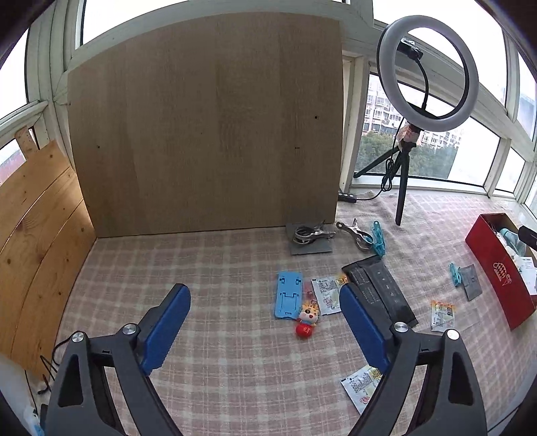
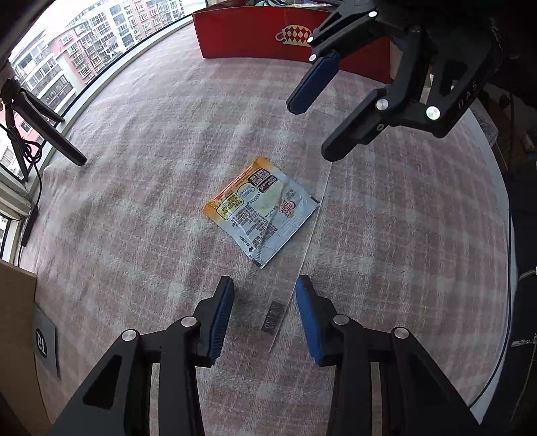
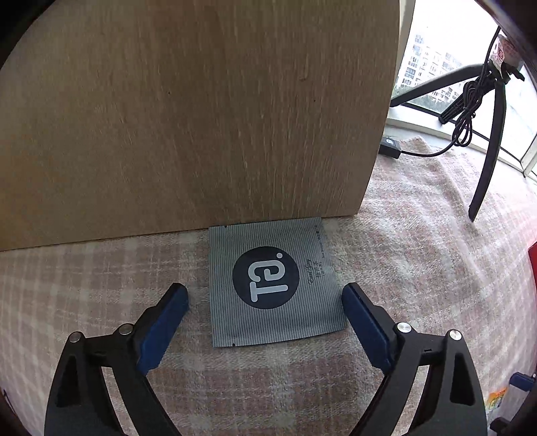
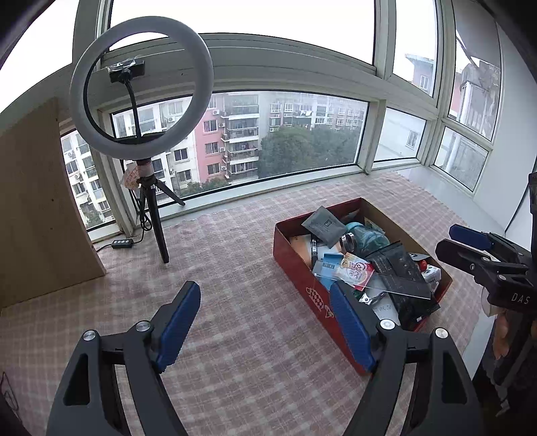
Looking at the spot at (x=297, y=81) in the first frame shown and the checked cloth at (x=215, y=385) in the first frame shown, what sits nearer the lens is the checked cloth at (x=215, y=385) in the first frame shown.
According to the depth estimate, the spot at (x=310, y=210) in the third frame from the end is 14.1 cm from the camera.
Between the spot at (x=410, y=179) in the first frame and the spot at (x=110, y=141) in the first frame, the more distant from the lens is the spot at (x=410, y=179) in the first frame.
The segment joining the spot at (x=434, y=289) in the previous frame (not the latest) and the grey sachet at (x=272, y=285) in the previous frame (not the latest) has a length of 12.5 cm.
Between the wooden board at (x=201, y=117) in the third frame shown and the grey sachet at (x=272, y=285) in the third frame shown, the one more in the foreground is the wooden board.
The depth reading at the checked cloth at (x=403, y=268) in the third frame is 12.1 cm.
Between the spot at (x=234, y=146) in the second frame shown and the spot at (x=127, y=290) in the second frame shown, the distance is 14.6 cm.
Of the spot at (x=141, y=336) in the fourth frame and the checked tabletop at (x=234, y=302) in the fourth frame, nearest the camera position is the spot at (x=141, y=336) in the fourth frame.
